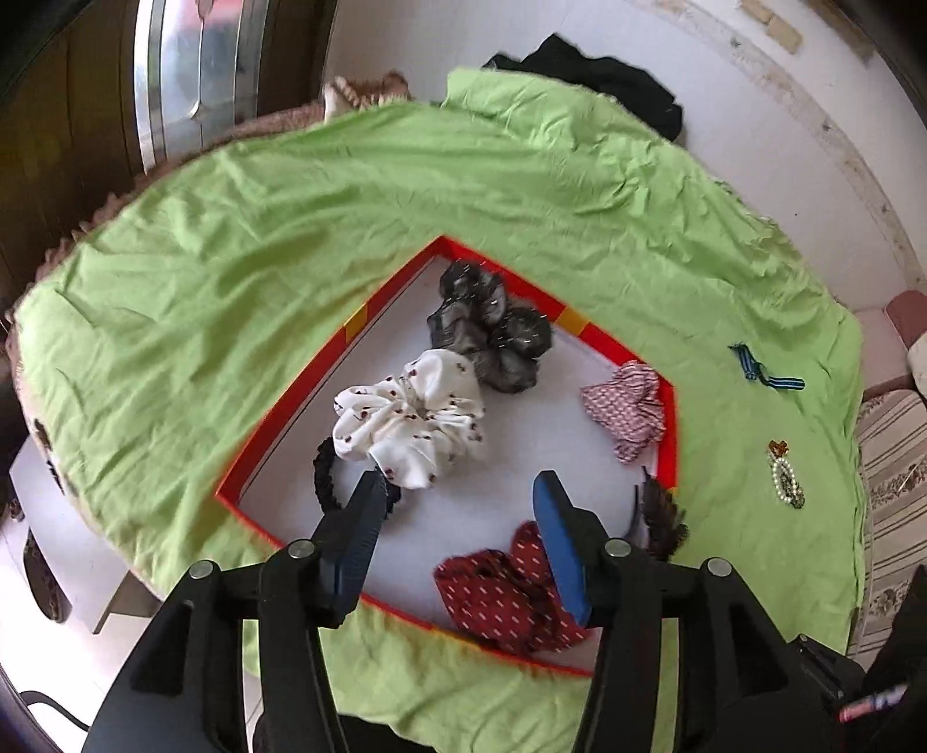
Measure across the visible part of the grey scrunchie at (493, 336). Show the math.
Real size ≈ 8.6 cm
Edges: (439, 290), (538, 366)
Apparent size = √((538 − 439)² + (366 − 290)²) = 125 px
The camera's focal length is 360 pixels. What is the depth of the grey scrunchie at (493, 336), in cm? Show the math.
Depth = focal length × real size / apparent size = 360 × 8.6 / 125 = 24.8 cm
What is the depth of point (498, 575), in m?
0.161
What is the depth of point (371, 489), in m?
0.102
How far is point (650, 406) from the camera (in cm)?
26.7
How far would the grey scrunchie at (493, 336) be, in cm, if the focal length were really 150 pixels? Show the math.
Depth = focal length × real size / apparent size = 150 × 8.6 / 125 = 10.3 cm
